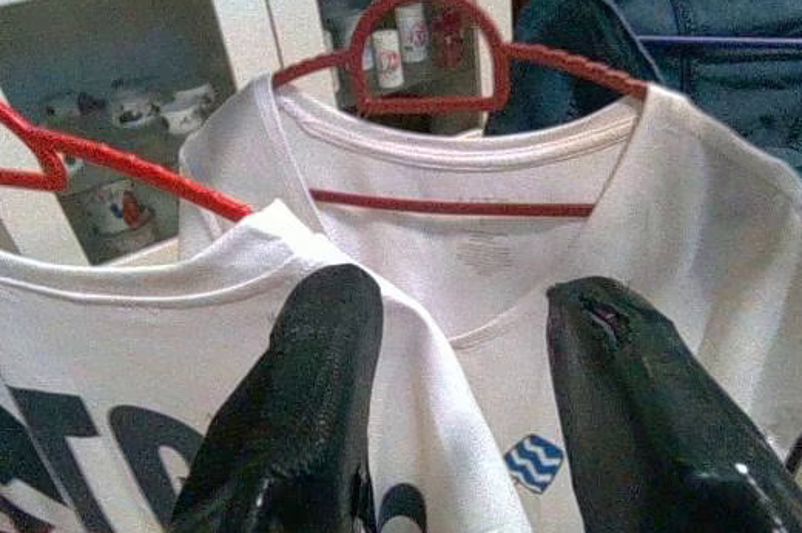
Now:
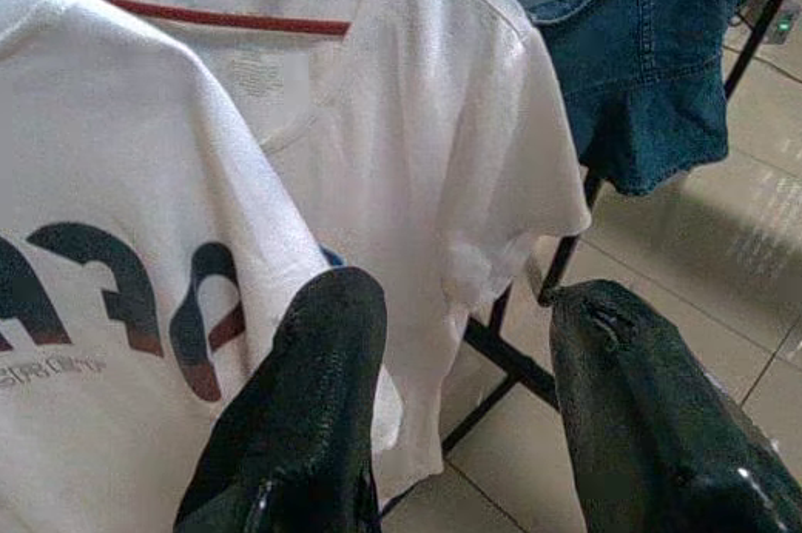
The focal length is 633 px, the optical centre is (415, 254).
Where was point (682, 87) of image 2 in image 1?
out of view
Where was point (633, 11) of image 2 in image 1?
out of view
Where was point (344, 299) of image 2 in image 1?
on the gripper
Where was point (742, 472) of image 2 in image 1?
on the gripper
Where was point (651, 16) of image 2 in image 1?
out of view
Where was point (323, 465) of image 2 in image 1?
on the gripper
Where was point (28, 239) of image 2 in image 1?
hidden
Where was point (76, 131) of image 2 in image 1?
hidden
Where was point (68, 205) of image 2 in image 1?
hidden
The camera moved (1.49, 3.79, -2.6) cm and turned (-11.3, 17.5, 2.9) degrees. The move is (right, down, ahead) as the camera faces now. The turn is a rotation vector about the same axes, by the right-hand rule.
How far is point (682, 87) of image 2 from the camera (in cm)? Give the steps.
Match in image 1: out of view, so can't triangulate
Estimated depth: about 56.3 cm
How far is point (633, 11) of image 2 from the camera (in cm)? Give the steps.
Match in image 1: out of view, so can't triangulate
Estimated depth: about 51.6 cm
